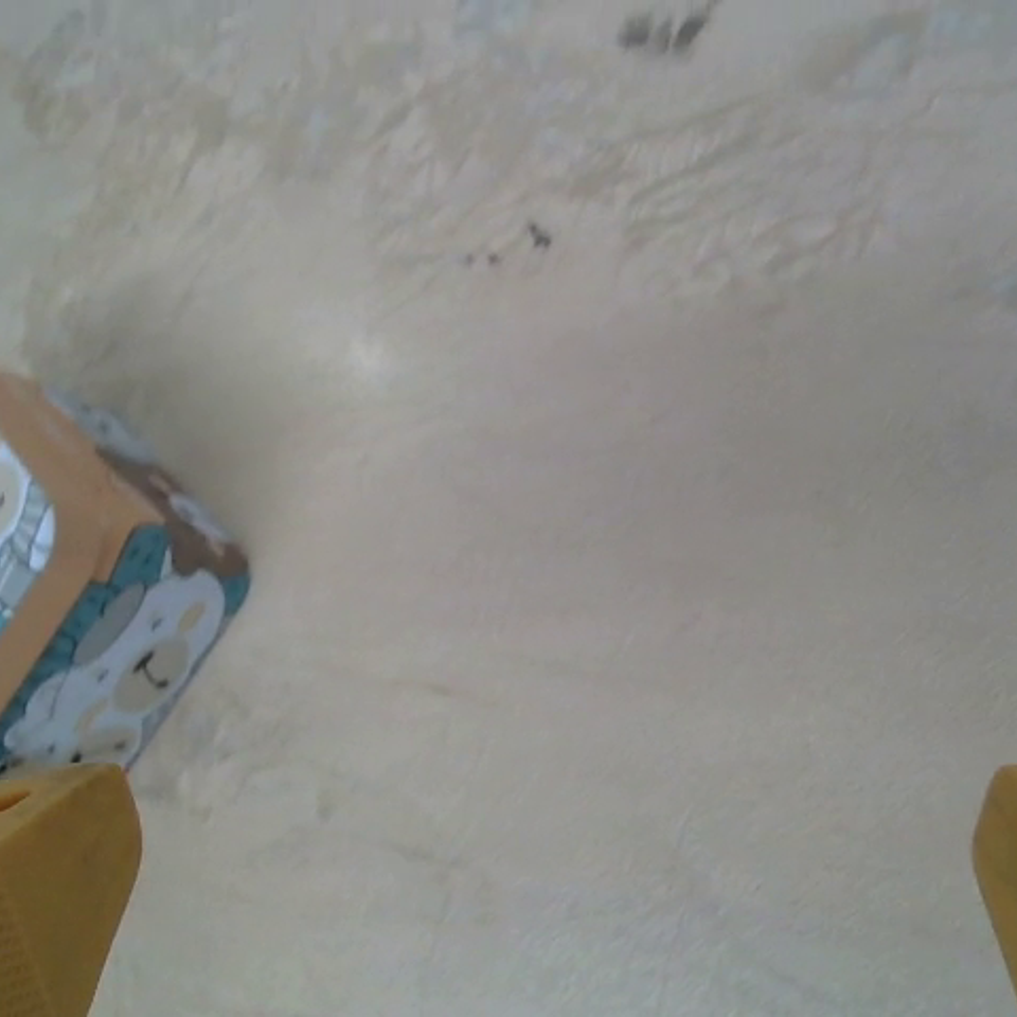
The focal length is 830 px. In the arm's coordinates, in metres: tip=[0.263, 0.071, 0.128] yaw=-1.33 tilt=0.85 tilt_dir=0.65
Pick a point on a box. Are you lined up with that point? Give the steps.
Box: pixel (56, 583)
Where the gripper would land if lowered straight down: (770, 792)
Gap right in the image ≈ -0.166 m
Gap up in the image ≈ 0.053 m
Image right, in the arm's axes = (cos(yaw), sin(yaw)) = (cos(-1.33), sin(-1.33)) = (0.238, -0.971)
Image up, in the arm's axes = (-sin(yaw), cos(yaw)) = (0.971, 0.238)
Move = gap right × image right + gap up × image up = -0.166 × (0.238, -0.971) + 0.053 × (0.971, 0.238) = (0.012, 0.174) m
New position = tip + move = (0.263, 0.071) + (0.012, 0.174) = (0.275, 0.245) m
Length of the move = √(0.012² + 0.174²) = 0.174 m
Lined up (within 0.02 m)? 0.174 ≥ 0.02, so no
